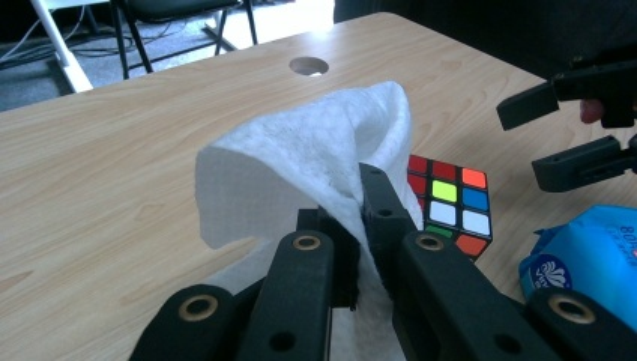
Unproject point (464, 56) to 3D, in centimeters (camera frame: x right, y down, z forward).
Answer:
(20.9, -17.8, 46.3)

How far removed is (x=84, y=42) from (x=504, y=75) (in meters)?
1.945

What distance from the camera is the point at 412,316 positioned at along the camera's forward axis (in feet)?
0.233

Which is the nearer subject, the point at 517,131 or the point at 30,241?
the point at 30,241

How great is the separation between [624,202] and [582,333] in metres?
0.325

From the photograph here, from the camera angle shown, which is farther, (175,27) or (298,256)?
(175,27)

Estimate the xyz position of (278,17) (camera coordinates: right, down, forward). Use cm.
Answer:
(-25.0, -102.4, 203.5)

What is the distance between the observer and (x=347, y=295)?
8.5cm

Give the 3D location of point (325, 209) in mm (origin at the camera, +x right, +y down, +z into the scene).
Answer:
(2, 8, 90)

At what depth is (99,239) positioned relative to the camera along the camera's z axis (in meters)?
0.219

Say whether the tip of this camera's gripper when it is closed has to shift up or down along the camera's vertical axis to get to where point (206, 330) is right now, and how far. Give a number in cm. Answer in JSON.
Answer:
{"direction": "down", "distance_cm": 1.6}

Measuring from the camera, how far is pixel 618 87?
0.699ft

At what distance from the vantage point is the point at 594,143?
175mm

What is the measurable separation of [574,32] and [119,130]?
124.2cm

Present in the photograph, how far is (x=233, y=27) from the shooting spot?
72.09 inches

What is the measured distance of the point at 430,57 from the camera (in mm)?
452

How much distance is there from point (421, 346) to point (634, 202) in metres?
0.336

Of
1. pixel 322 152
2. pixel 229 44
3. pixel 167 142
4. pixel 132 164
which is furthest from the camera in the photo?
pixel 229 44

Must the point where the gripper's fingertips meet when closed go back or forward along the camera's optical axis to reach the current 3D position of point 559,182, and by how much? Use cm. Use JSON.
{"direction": "forward", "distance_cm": 6.9}

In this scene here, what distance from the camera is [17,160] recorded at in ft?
0.864

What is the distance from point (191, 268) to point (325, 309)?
181mm

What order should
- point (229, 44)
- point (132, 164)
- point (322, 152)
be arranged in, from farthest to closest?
point (229, 44), point (132, 164), point (322, 152)

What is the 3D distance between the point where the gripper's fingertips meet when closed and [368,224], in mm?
31

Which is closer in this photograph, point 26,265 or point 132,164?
point 26,265

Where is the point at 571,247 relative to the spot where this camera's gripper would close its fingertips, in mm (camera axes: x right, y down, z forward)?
(127, 28, 62)

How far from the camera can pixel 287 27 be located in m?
1.939

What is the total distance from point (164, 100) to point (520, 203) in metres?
0.351
